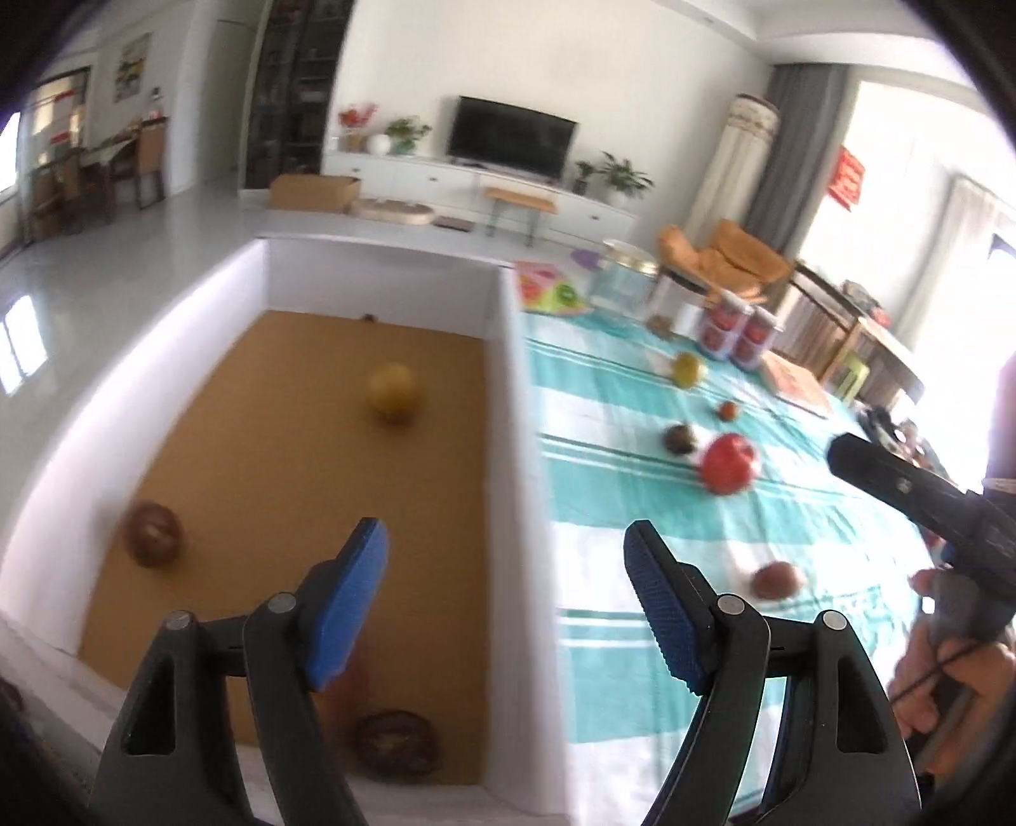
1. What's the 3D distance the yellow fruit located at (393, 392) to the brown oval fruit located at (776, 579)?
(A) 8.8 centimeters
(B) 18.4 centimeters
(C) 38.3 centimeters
C
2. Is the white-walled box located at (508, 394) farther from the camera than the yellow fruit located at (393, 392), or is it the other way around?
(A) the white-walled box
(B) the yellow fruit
B
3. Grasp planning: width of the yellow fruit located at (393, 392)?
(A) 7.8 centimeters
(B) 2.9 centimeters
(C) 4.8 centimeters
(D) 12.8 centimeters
C
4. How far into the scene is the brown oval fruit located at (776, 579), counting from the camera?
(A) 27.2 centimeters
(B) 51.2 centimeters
A
